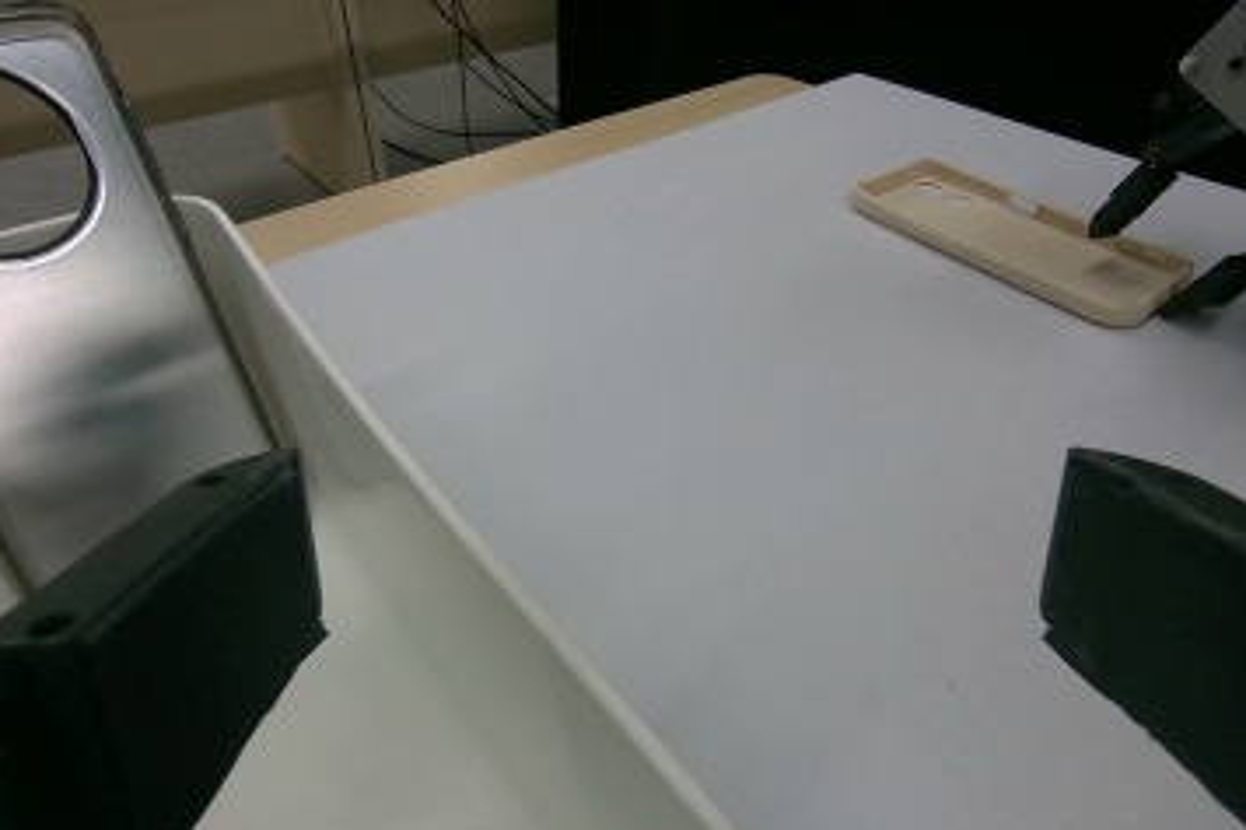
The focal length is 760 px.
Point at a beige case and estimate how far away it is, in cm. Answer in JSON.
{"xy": [1107, 278], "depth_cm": 38.9}
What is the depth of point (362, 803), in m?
0.195
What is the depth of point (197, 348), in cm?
24.2
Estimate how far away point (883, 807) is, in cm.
19.8
